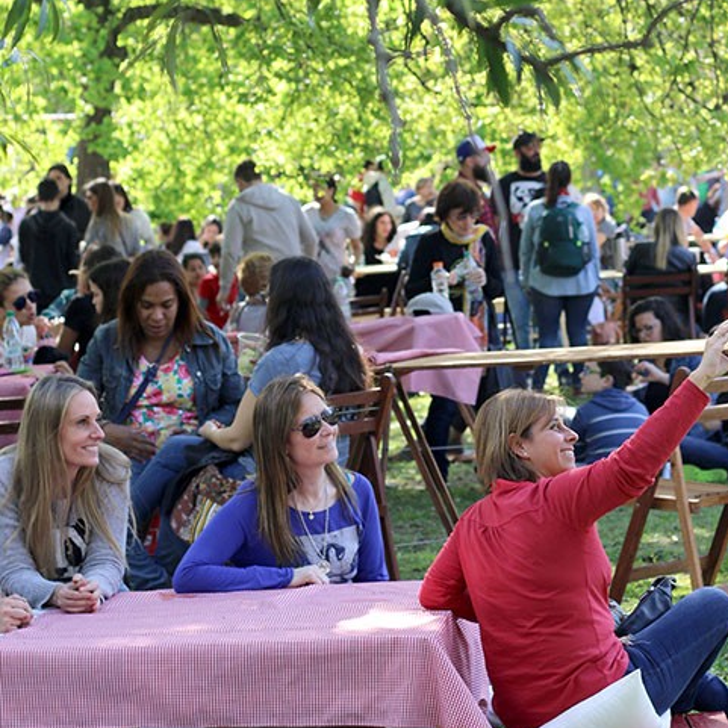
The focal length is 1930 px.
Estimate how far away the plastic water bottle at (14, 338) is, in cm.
939.1
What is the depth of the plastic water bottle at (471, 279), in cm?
1139.1
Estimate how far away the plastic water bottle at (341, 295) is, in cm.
1155.5
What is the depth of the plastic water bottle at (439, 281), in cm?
1111.7
